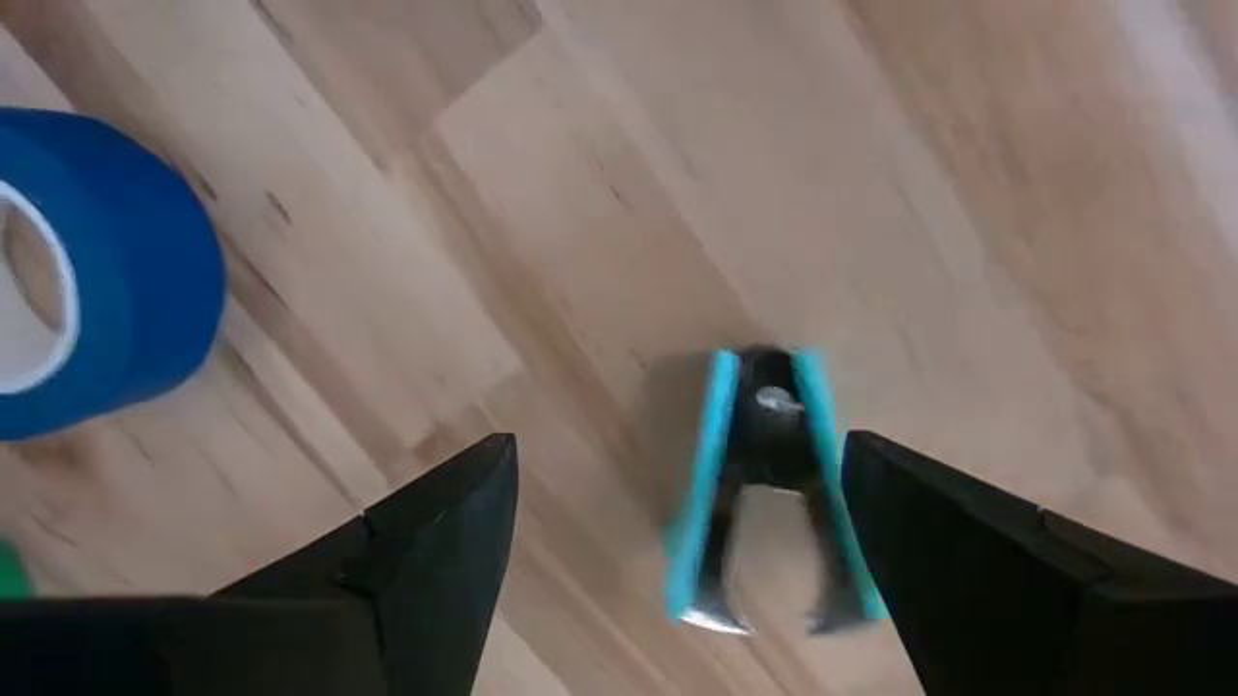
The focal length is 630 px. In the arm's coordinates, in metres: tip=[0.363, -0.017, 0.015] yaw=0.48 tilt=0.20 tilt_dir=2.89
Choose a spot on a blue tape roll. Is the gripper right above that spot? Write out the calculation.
Blue tape roll: pixel (78, 273)
Spot straight below the gripper: (695, 435)
Gap right in the image ≈ -0.107 m
Gap up in the image ≈ 0.031 m
Image right, in the arm's axes = (cos(yaw), sin(yaw)) = (cos(0.48), sin(0.48)) = (0.887, 0.462)
Image up, in the arm's axes = (-sin(yaw), cos(yaw)) = (-0.462, 0.887)
Move = gap right × image right + gap up × image up = -0.107 × (0.887, 0.462) + 0.031 × (-0.462, 0.887) = (-0.109, -0.022) m
Target = tip + move = (0.363, -0.017) + (-0.109, -0.022) = (0.254, -0.039) m
Distance to move = √((-0.109)² + (-0.022)²) = 0.111 m
Lined up (within 0.02 m)? 0.111 ≥ 0.02, so no
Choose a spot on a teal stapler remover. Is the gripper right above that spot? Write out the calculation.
Teal stapler remover: pixel (765, 486)
Spot straight below the gripper: (695, 435)
Gap right in the image ≈ 0.014 m
Gap up in the image ≈ -0.011 m
Image right, in the arm's axes = (cos(yaw), sin(yaw)) = (cos(0.48), sin(0.48)) = (0.887, 0.462)
Image up, in the arm's axes = (-sin(yaw), cos(yaw)) = (-0.462, 0.887)
Move = gap right × image right + gap up × image up = 0.014 × (0.887, 0.462) + (-0.011) × (-0.462, 0.887) = (0.018, -0.003) m
Target = tip + move = (0.363, -0.017) + (0.018, -0.003) = (0.381, -0.020) m
Distance to move = √(0.018² + (-0.003)²) = 0.018 m
Lined up (within 0.02 m)? 0.018 < 0.02, so yes
